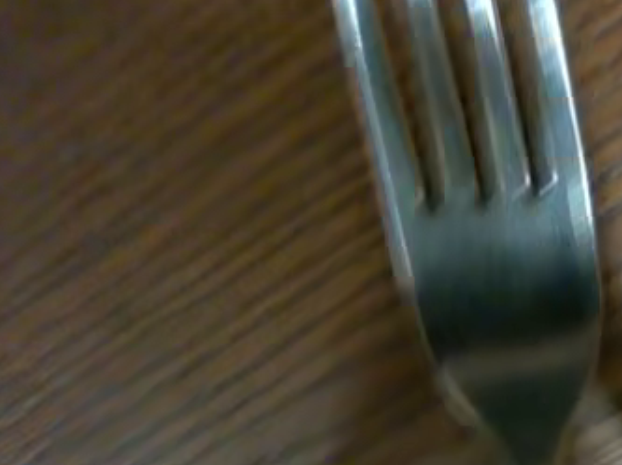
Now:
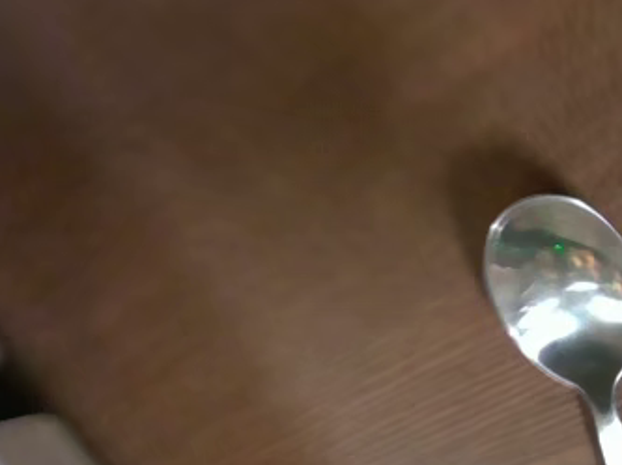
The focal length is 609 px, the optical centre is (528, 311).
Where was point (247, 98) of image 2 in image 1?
out of view
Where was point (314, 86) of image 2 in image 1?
out of view
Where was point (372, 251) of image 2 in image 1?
out of view
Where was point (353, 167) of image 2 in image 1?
out of view
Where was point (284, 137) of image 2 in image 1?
out of view
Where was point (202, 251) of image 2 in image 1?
out of view
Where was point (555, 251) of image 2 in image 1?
out of view
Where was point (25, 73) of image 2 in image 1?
out of view
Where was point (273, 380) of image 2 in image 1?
out of view
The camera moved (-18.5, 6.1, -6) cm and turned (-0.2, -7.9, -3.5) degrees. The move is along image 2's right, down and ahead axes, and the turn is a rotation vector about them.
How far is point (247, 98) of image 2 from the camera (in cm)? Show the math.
In image 1: out of view, so can't triangulate
Depth by eye ≈ 17.7 cm
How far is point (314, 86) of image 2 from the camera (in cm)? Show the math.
In image 1: out of view, so can't triangulate
Depth by eye ≈ 17.4 cm
